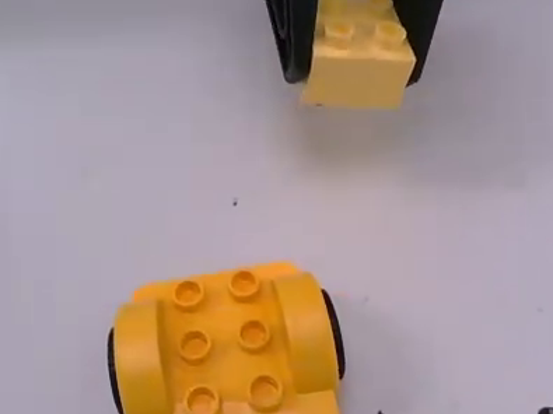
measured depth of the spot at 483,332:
16.9 cm
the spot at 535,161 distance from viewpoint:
21.3 cm
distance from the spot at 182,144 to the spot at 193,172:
1.6 cm
